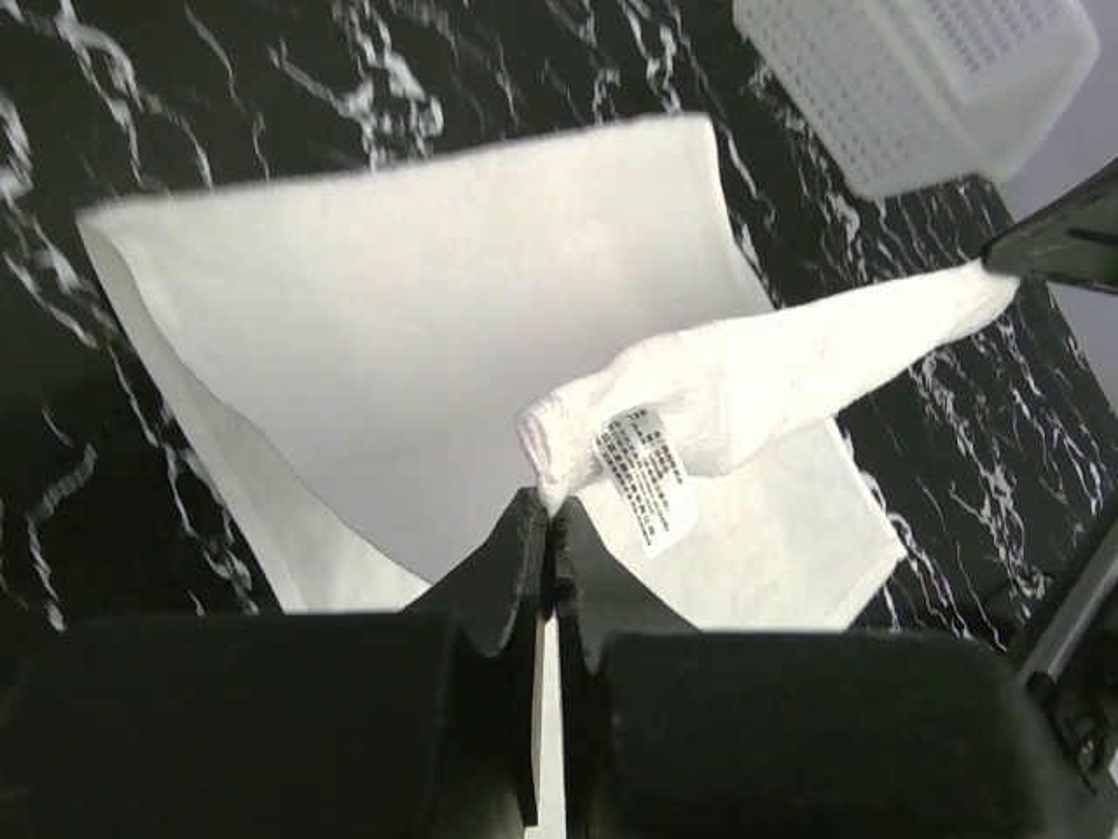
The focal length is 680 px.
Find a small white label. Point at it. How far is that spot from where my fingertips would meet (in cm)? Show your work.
Where the fingertips would meet: pixel (552, 514), depth ≈ 14.9 cm
Small white label: pixel (634, 450), depth ≈ 16.3 cm
Ahead = object depth - fingertip depth = 16.3 - 14.9 = 1.4 cm
Right of the fingertips ≈ 1.9 cm
Down from the fingertips ≈ -1.4 cm
Total distance = sqrt(ahead^2 + right^2 + down^2) = sqrt(1.4^2 + 1.9^2 + (-1.4)^2) = 2.7 cm
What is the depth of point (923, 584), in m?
0.48
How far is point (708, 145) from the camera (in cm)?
48.2
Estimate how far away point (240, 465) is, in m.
0.29
